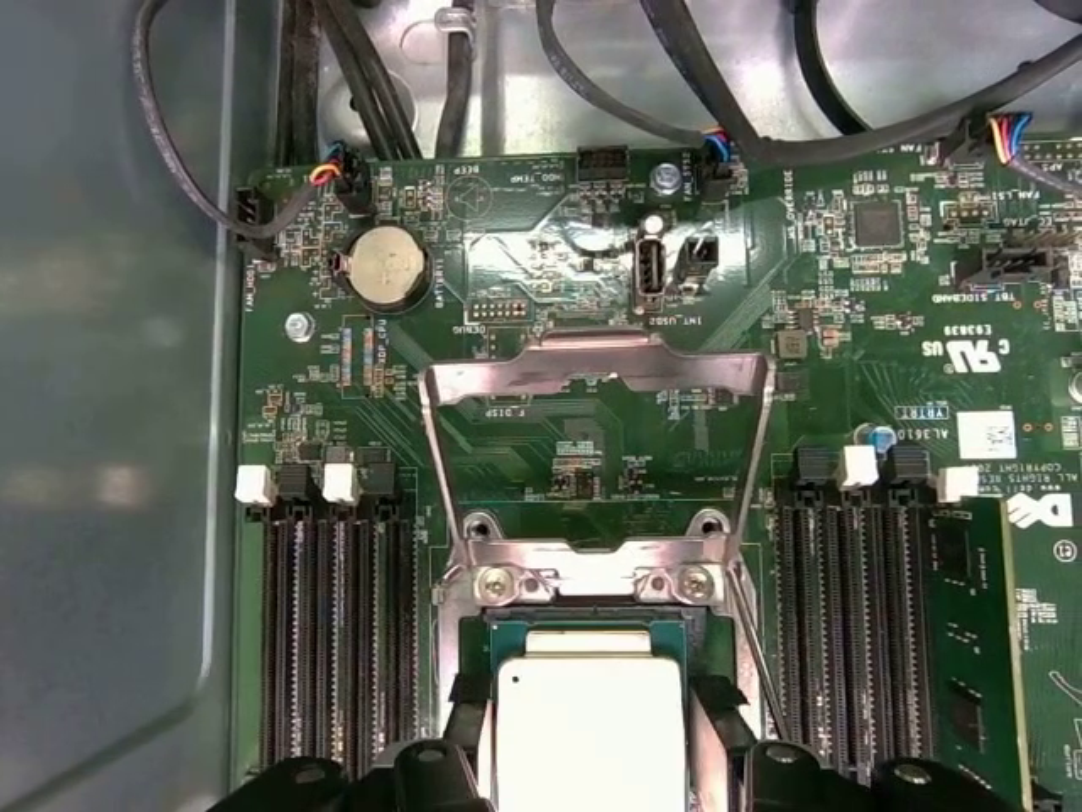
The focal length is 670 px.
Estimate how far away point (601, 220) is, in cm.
17.0
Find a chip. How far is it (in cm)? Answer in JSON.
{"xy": [876, 219], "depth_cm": 16.5}
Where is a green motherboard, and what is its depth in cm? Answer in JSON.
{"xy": [907, 286], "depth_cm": 16.3}
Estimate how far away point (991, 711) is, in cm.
12.9
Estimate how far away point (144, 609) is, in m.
0.14
